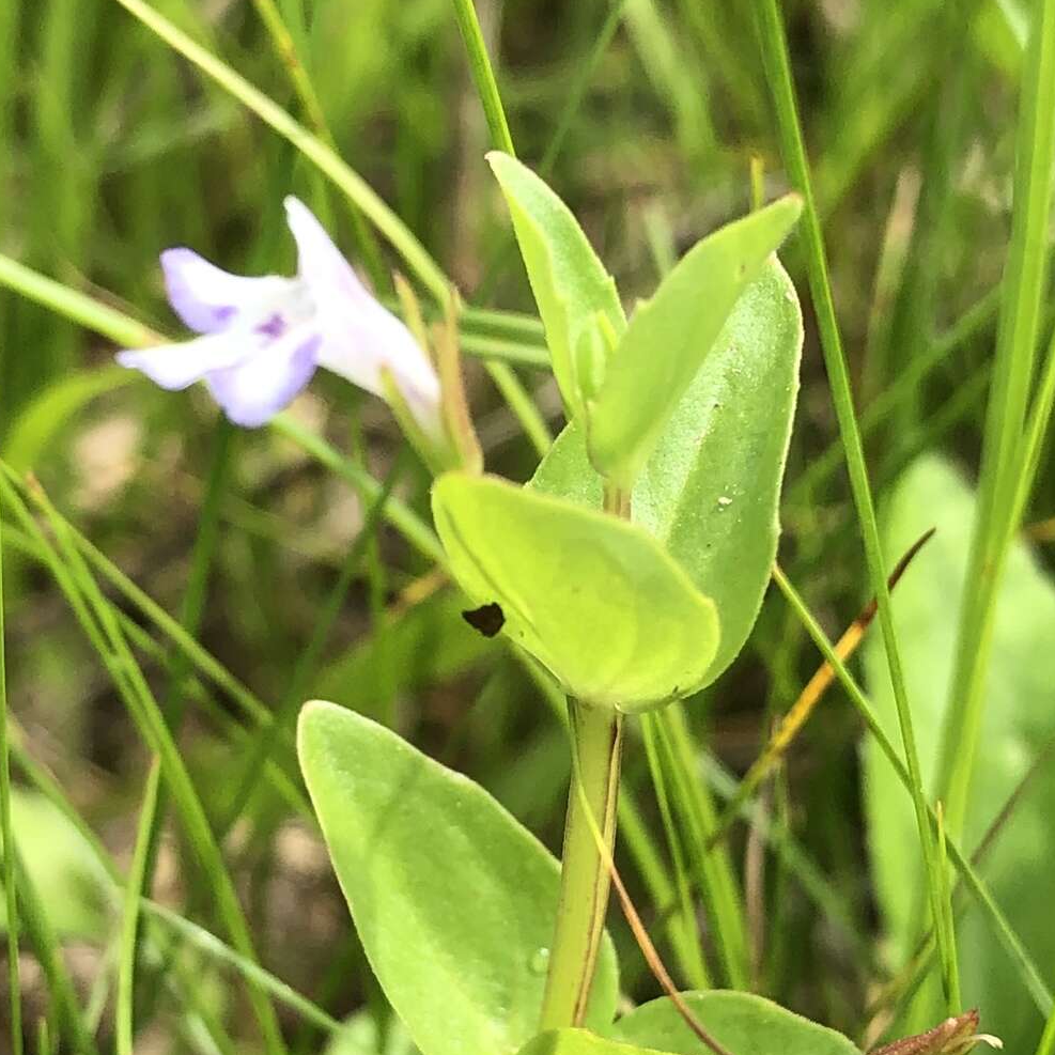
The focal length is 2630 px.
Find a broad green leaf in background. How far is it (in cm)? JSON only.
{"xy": [1005, 796], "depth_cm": 14.7}
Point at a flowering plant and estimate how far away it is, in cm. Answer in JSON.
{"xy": [515, 909], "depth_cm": 11.0}
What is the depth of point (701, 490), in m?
0.104
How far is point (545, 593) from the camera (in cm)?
9.2
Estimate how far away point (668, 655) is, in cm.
9.3
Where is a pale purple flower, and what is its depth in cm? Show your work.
Location: (285, 332)
Opposite edges: (121, 350), (425, 352)
Size in the image = √((425 − 121)² + (352 − 350)²) = 304 px
Real size ≈ 1.2 cm
Depth = focal length × real size ÷ size in the image = 2630 × 1.2 ÷ 304 = 10.4 cm
